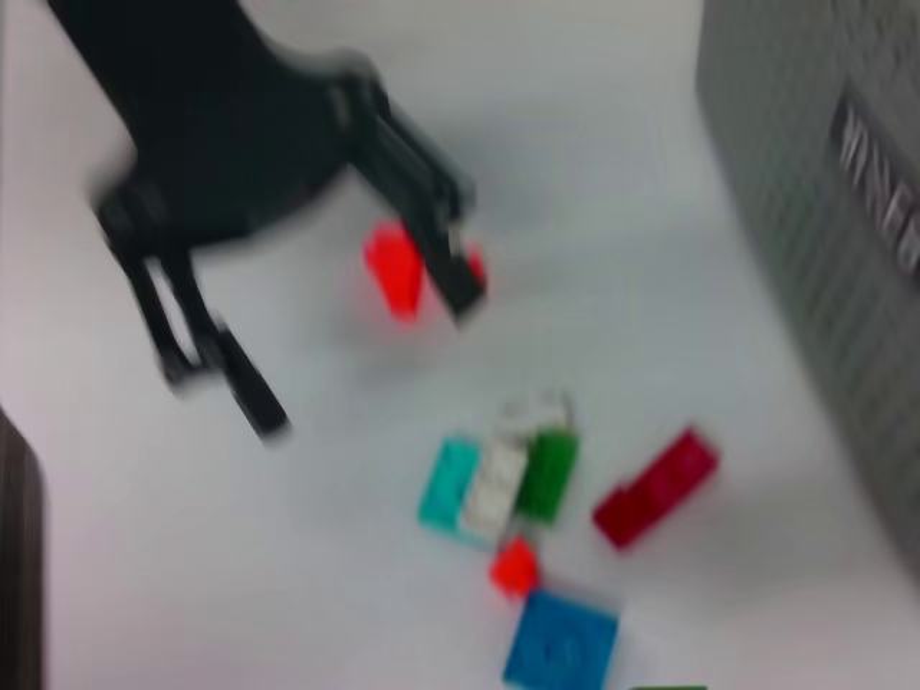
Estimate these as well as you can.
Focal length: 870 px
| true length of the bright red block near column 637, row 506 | 4.7 cm |
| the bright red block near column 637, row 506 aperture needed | 1.5 cm |
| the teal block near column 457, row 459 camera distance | 30.5 cm |
